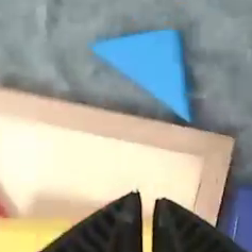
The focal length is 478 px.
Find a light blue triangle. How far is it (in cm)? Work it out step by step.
Location: (149, 63)
Opposite edges: (140, 86), (178, 33)
Span in pixels = √((178 - 140)² + (86 - 33)²) = 65 px
Actual span ≈ 2.4 cm
Distance = focal length × actual span / span in pixels = 478 × 2.4 / 65 = 17.6 cm
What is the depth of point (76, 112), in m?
0.179
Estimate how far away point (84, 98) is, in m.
0.185
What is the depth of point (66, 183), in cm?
18.5
